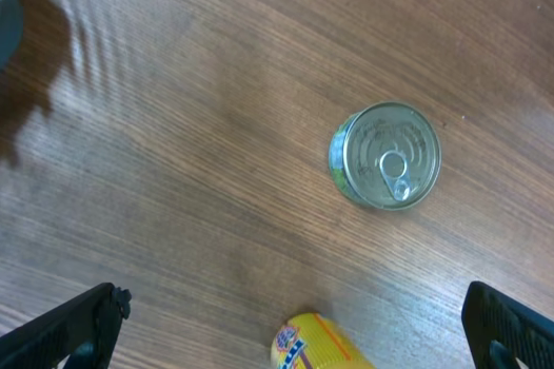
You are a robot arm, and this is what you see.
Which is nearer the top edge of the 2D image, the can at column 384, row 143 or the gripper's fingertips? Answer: The can at column 384, row 143
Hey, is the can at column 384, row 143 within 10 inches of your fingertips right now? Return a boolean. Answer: True
